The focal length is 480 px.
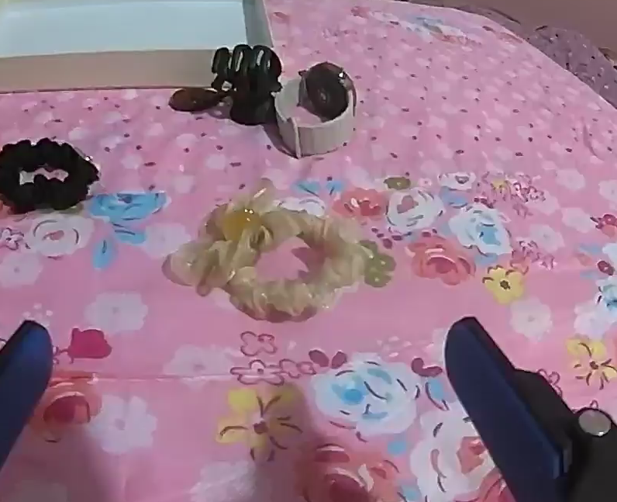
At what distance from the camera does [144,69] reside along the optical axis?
33.3 cm

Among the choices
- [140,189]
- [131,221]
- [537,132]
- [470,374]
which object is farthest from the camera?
[537,132]

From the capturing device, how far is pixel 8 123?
0.949ft

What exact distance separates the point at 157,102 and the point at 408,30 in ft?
0.973

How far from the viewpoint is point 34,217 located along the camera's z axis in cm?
22.6

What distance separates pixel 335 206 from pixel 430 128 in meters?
0.124

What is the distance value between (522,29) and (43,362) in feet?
4.093

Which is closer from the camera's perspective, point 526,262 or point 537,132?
point 526,262

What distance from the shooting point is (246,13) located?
0.484m

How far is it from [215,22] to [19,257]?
36.1cm

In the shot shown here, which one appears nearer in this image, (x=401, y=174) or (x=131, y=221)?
(x=131, y=221)

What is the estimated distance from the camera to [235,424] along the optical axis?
6.53 inches

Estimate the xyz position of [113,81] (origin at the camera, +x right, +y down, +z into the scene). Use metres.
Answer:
(-0.152, -0.132, 0.336)

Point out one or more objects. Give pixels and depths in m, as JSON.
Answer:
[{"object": "pink floral bedspread", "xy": [401, 154], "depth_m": 0.308}]

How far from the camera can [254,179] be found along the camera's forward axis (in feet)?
0.902

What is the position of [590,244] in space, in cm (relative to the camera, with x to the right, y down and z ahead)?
(17.7, 0.2, 26.2)

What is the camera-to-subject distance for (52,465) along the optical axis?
13.9 centimetres

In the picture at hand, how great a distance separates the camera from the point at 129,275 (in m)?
0.208
